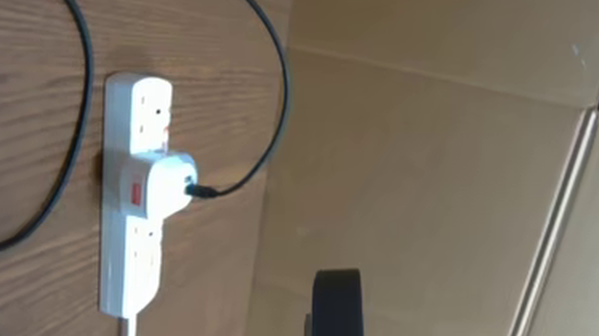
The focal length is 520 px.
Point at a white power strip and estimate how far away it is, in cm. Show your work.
Pixel: (149, 173)
Opposite edges: (103, 195), (189, 197)
Size in the image = √((189 - 103)² + (197 - 195)²) = 86 px
True size ≈ 6.6 cm
Depth = focal length × true size / size in the image = 520 × 6.6 / 86 = 39.9 cm
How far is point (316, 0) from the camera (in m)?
0.73
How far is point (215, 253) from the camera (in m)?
0.68
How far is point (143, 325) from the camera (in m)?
0.53
